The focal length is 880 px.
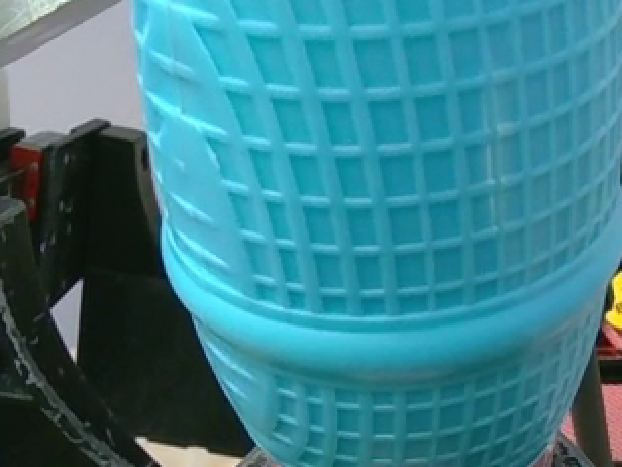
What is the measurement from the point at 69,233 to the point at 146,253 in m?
0.026

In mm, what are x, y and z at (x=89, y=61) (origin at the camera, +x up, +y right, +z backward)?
(144, -184, -801)

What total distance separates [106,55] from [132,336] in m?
0.562

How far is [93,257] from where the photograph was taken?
0.937 feet

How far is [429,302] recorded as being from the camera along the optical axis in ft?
0.228

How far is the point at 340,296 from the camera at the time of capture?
7.0cm

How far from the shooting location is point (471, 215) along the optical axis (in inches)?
2.61

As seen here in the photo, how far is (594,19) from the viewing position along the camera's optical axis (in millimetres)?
66

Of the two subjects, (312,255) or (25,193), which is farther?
(25,193)

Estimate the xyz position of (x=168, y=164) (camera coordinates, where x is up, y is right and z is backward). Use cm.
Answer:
(0.5, -1.1, -7.2)

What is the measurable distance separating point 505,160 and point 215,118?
2.1 cm

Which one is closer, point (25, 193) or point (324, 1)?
point (324, 1)

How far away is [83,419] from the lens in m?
0.196

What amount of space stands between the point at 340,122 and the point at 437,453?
0.114 ft

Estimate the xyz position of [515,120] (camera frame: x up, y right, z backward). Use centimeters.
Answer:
(0.8, 1.5, -6.4)

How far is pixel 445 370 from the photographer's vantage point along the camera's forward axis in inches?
2.86

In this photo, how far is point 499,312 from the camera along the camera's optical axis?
7.1cm

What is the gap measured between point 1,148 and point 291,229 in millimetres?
191

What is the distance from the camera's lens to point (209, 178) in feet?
0.226

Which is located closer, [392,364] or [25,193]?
[392,364]

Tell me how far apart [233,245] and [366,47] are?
20mm
